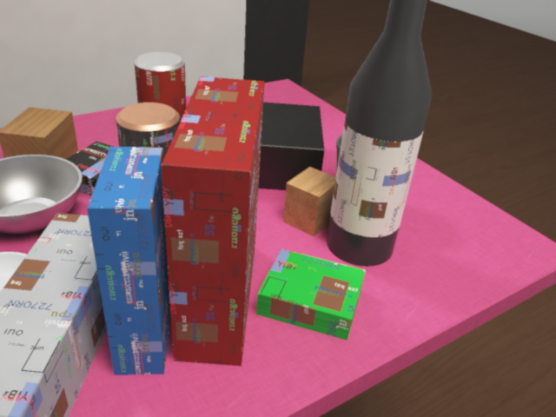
* **the box at pixel (311, 294) z-depth:** 19.0 inches
* **distance camera to the spot at pixel (307, 314):** 18.7 inches
* **measured depth of the bowl at pixel (36, 191):** 24.5 inches
* **lens-to-block at pixel (309, 201) distance:** 22.9 inches
* **sensor-to-spot at pixel (493, 406) distance:** 57.7 inches
* **the spot at pixel (287, 144)–the box at pixel (311, 294) distance:** 9.0 inches
* **camera proximity the spot at pixel (144, 95) vs the spot at pixel (402, 131):** The spot at pixel (402, 131)
* **the spot at pixel (405, 126) range from camera:** 18.6 inches
